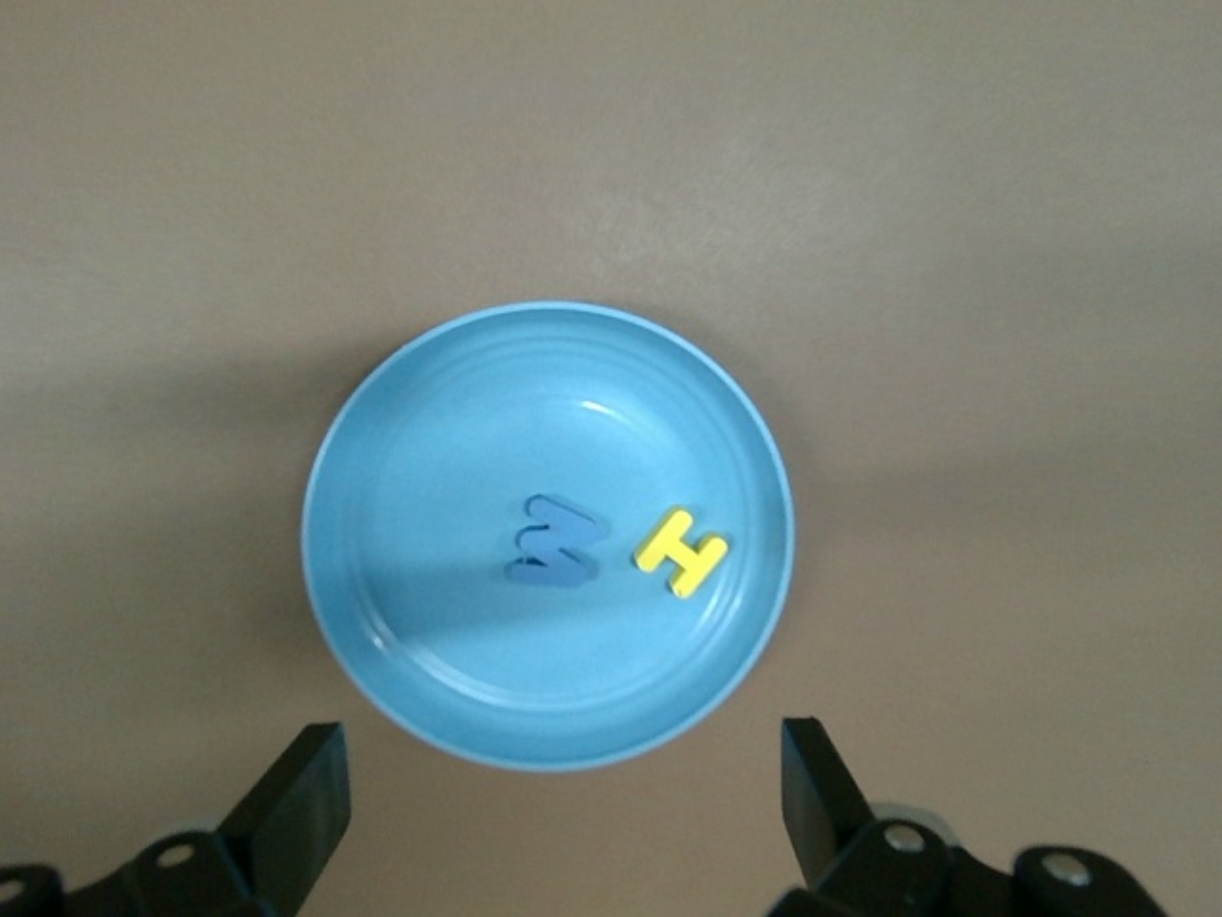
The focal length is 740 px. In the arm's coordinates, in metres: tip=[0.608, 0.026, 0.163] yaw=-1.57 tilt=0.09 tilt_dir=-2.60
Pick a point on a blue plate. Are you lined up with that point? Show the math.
Blue plate: at (499, 472)
Spot straight below the gripper: (568, 533)
Error right in the picture ≈ -0.028 m
Error up in the picture ≈ 0.027 m
Picture right, in the arm's axes = (cos(yaw), sin(yaw)) = (cos(-1.57), sin(-1.57)) = (0.001, -1.000)
Picture up, in the arm's axes = (-sin(yaw), cos(yaw)) = (1.000, 0.001)
Move = error right × picture right + error up × picture up = -0.028 × (0.001, -1.000) + 0.027 × (1.000, 0.001) = (0.027, 0.028) m
New position = tip + move = (0.608, 0.026) + (0.027, 0.028) = (0.635, 0.054) m
Distance to move = √(0.027² + 0.028²) = 0.039 m
Lined up (within 0.02 m)? 0.039 ≥ 0.02, so no
